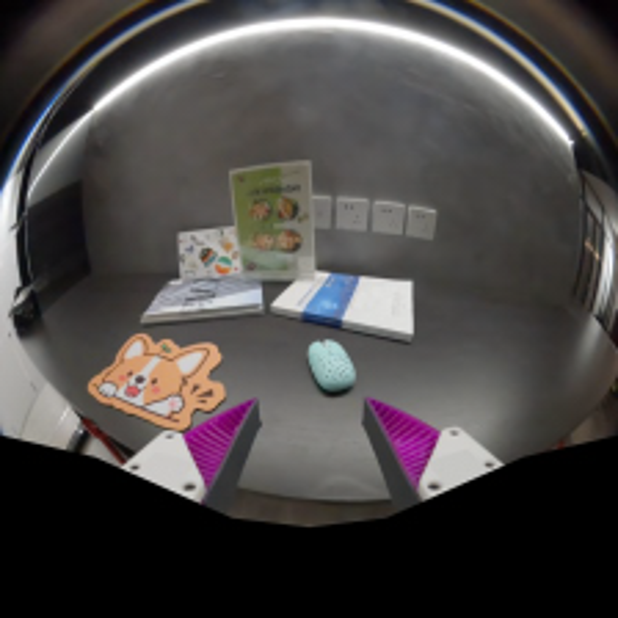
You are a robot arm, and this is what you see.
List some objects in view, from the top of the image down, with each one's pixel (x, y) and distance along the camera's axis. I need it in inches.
- white wall socket: [321, 205]; 24.5 in
- white wall socket: [351, 213]; 24.4 in
- white wall socket: [387, 216]; 24.1 in
- white wall socket: [420, 222]; 23.7 in
- green menu sign: [274, 222]; 23.0 in
- white patterned card: [200, 252]; 26.5 in
- white and blue book: [384, 307]; 20.1 in
- light blue computer mouse: [332, 368]; 13.2 in
- orange corgi mouse pad: [161, 384]; 12.6 in

